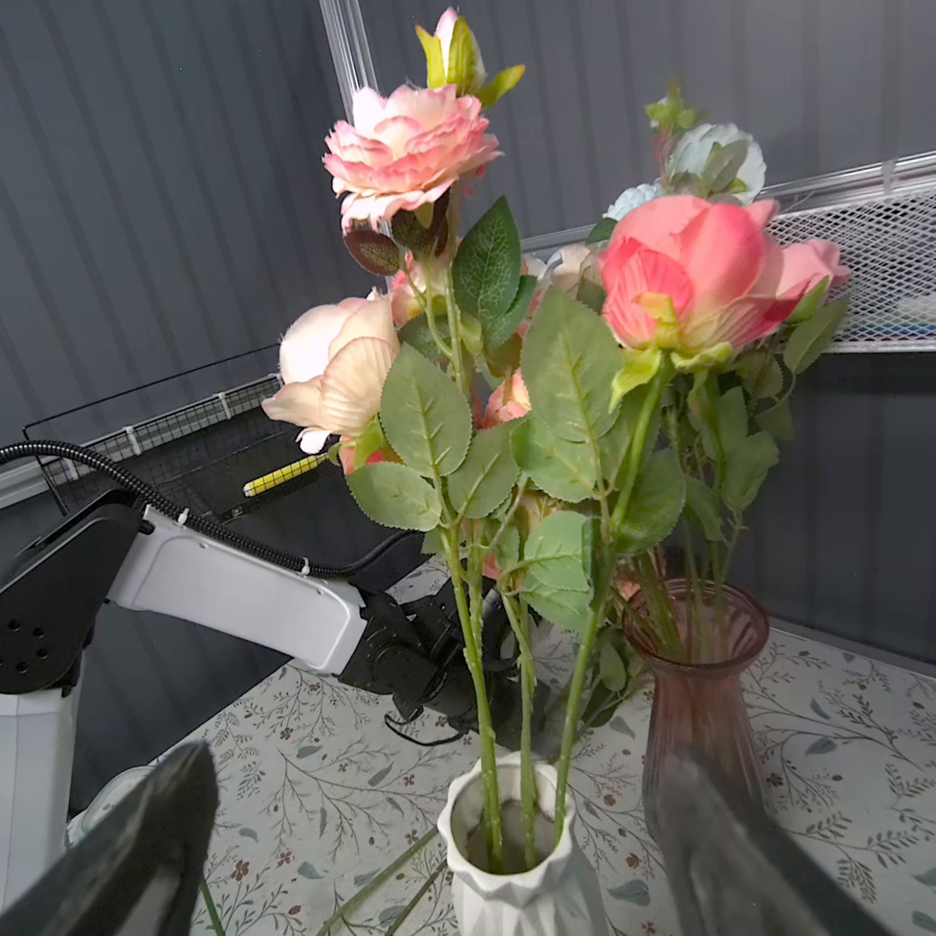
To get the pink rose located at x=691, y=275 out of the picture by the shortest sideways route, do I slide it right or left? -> right
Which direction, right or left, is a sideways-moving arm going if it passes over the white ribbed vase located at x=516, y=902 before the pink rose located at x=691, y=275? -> right
